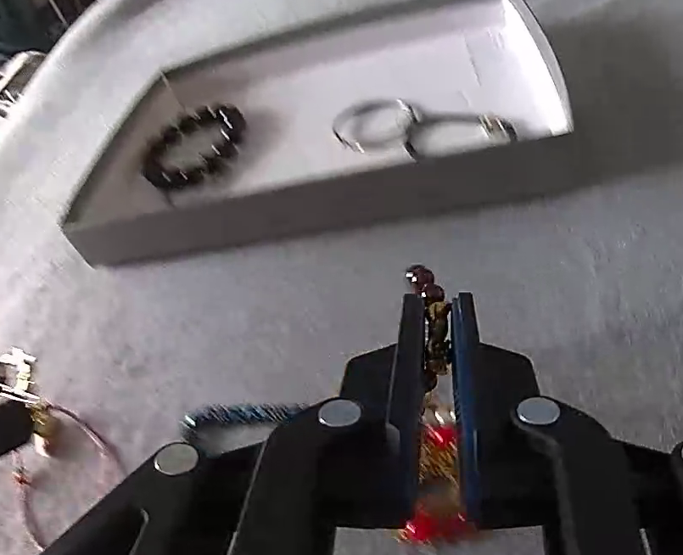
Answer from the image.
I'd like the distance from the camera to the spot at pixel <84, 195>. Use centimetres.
30.8
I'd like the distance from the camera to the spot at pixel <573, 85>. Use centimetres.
27.7
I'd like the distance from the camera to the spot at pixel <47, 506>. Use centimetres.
21.0
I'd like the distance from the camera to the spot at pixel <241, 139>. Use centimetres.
34.0
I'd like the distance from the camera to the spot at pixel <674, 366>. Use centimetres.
16.0
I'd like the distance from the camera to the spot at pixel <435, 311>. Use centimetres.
12.4
